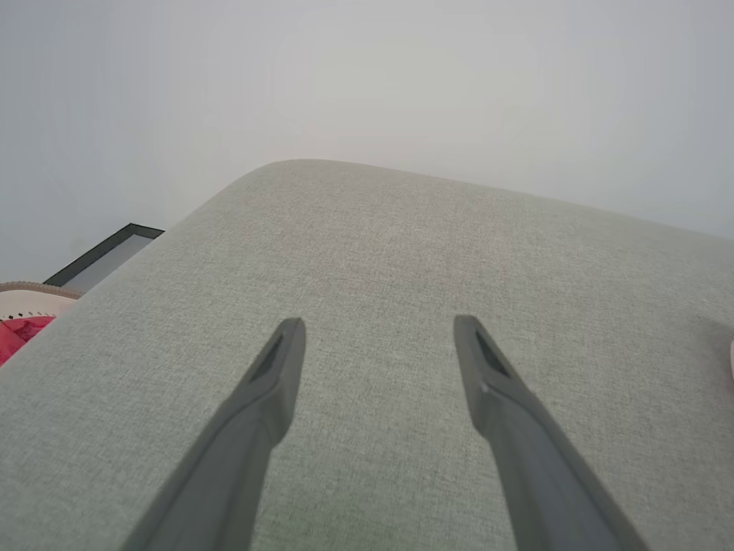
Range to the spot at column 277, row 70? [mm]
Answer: 653mm
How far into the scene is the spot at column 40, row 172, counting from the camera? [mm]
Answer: 741mm
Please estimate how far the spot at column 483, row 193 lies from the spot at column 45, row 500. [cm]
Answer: 43.3cm
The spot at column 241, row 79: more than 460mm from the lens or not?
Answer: yep
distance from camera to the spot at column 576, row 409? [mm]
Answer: 198mm
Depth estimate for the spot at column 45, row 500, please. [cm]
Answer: 16.6cm
